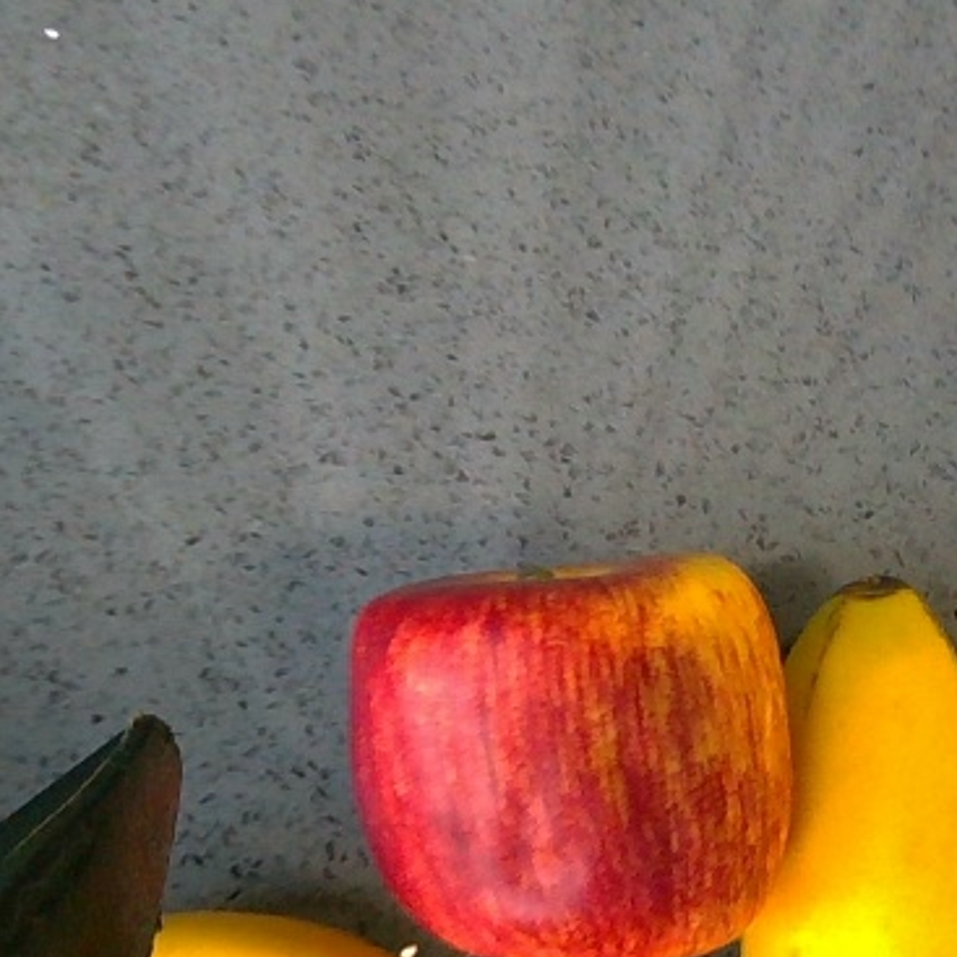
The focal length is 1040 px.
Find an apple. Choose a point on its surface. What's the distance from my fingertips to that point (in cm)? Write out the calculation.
Where the fingertips would meet: at (586, 755), depth ~ 10.2 cm
Apple: at (577, 770), depth ~ 13.8 cm
Forward = object depth - fingertip depth = 13.8 - 10.2 = 3.6 cm
Right of the fingertips ~ 0.2 cm
Down from the fingertips ~ 1.0 cm
Distance = sqrt(forward**2 + right**2 + down**2) = sqrt(3.6**2 + 0.2**2 + 1.0**2) = 3.7 cm
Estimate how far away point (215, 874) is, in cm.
19.6
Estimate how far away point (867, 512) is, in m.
0.231
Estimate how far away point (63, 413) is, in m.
0.235
